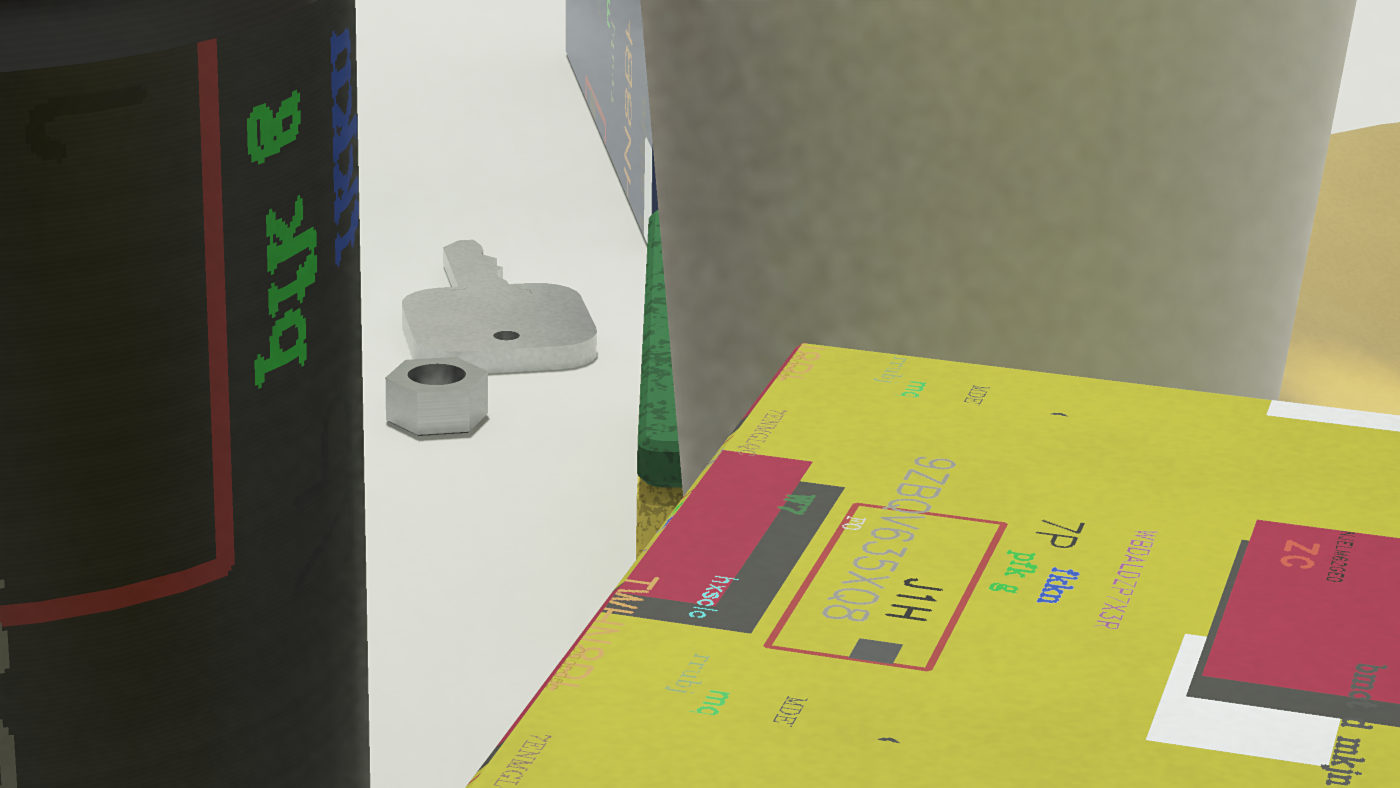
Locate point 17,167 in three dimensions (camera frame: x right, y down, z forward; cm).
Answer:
(-5.4, -1.8, 27.0)

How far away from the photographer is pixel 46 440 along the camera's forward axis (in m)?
0.279

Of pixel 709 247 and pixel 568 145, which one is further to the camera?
pixel 568 145

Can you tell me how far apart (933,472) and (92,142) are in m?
0.074

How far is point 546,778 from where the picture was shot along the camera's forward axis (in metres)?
0.203

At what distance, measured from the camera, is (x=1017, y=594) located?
0.228 meters

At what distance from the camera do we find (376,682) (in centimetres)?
41.4

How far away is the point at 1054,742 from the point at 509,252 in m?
0.357

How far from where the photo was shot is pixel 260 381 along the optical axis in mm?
291

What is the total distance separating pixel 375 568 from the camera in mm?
444

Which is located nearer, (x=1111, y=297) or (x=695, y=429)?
(x=1111, y=297)

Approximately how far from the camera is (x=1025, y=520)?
23.9 centimetres

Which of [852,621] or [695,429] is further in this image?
[695,429]

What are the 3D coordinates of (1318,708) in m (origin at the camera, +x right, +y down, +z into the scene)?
(0.039, 0.020, 0.213)

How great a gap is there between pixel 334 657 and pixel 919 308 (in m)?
0.063

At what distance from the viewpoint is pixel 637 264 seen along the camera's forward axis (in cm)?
55.5

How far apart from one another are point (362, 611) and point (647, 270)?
0.150m
